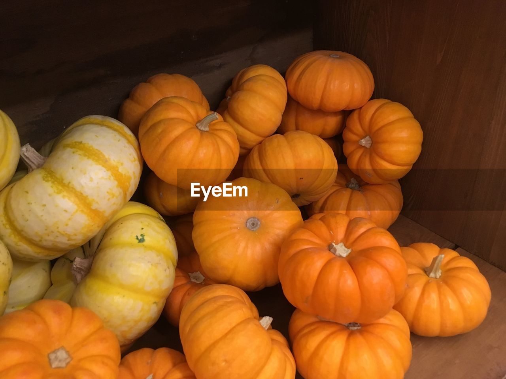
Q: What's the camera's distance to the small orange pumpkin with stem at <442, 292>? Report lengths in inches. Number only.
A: 17.4
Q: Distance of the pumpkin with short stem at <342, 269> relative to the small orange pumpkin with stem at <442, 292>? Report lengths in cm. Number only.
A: 8.9
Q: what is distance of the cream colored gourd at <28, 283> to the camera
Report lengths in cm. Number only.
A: 44.3
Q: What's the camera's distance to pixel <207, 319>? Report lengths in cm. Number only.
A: 38.7
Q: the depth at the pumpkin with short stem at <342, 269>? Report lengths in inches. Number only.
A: 15.7
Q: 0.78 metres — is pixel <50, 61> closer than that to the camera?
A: Yes
